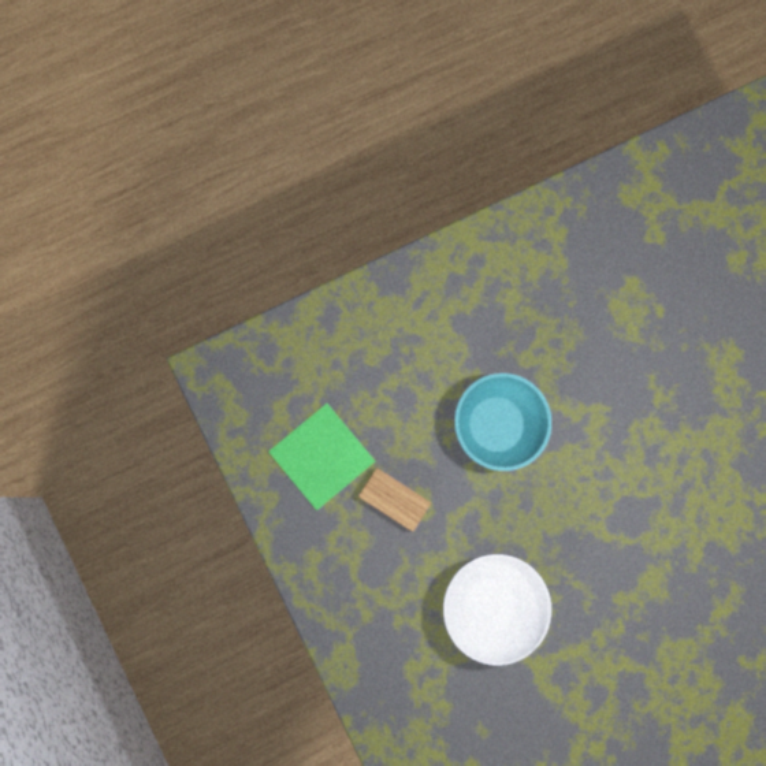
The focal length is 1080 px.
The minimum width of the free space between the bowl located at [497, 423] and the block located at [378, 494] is 6.6 centimetres.
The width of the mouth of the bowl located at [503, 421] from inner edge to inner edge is 9.7 centimetres.
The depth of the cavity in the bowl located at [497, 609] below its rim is 4.4 centimetres.
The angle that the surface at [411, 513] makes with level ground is 0 degrees.
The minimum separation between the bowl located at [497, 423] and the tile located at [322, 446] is 9.5 centimetres.
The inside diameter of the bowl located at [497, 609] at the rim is 10.9 centimetres.
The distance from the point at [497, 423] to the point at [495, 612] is 20.4 centimetres.
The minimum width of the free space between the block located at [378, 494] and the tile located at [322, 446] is 0.7 centimetres.
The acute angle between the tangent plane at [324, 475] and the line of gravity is 90 degrees.
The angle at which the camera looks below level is 82 degrees.
